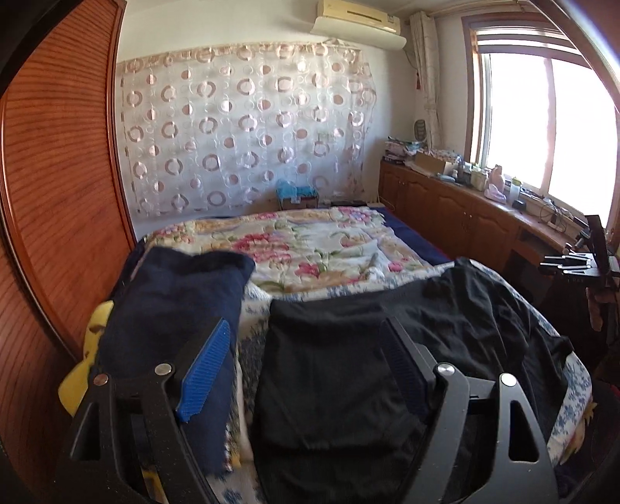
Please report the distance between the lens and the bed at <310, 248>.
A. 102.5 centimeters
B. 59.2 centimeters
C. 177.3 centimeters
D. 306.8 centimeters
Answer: A. 102.5 centimeters
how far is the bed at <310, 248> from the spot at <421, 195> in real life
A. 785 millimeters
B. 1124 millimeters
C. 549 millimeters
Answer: B. 1124 millimeters
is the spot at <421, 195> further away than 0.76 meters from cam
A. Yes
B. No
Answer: A. Yes
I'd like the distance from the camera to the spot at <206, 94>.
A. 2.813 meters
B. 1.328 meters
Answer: B. 1.328 meters
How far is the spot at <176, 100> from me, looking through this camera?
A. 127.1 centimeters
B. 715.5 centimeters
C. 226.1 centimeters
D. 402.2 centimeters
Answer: A. 127.1 centimeters
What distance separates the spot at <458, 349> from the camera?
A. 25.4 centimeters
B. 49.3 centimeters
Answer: A. 25.4 centimeters
